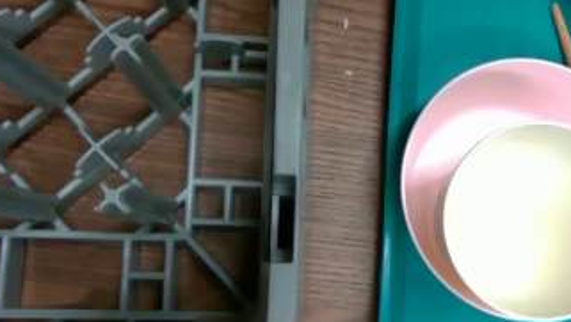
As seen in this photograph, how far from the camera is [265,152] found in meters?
0.279

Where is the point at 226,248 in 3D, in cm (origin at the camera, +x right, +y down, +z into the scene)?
(-2.7, 4.3, 29.1)

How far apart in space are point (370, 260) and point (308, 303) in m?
0.038

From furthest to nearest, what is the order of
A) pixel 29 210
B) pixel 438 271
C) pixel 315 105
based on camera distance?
1. pixel 315 105
2. pixel 29 210
3. pixel 438 271

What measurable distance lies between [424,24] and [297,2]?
0.126m

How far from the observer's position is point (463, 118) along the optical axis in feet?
0.869

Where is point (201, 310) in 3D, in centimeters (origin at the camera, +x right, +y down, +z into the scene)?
(-3.9, 7.3, 28.8)

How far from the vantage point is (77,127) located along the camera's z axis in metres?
0.302

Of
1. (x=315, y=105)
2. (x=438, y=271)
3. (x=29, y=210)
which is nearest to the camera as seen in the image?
(x=438, y=271)

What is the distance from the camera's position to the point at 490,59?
305 mm

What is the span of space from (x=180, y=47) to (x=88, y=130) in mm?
61

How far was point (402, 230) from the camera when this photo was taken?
29.1 cm

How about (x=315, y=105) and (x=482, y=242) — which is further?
(x=315, y=105)

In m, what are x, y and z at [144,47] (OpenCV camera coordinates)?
(-0.052, -0.043, 0.232)

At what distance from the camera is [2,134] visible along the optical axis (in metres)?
0.285

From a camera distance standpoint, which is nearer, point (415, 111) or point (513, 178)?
point (513, 178)

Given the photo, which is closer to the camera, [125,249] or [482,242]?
[482,242]

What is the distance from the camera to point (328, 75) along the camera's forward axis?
0.307 meters

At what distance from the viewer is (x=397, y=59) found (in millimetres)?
298

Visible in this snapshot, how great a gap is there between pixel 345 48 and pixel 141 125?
0.110 m

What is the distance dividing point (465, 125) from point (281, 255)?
123mm

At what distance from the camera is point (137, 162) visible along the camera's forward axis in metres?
0.301

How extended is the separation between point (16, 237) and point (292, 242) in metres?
0.158
